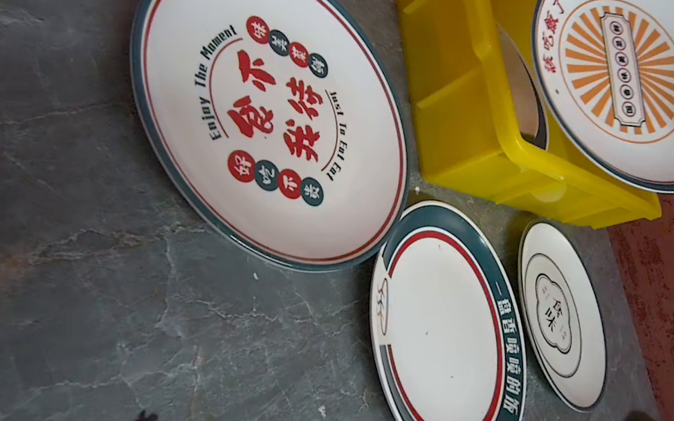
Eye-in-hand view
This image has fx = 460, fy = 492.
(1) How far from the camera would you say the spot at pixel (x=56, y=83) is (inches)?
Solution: 9.1 inches
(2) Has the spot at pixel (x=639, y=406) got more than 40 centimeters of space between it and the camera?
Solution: yes
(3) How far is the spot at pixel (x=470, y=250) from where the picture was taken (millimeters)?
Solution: 399 millimeters
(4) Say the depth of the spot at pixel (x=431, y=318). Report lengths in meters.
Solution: 0.349 meters
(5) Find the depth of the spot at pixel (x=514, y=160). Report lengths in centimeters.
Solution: 32.6 centimeters
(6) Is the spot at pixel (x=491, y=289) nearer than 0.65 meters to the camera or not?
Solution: yes
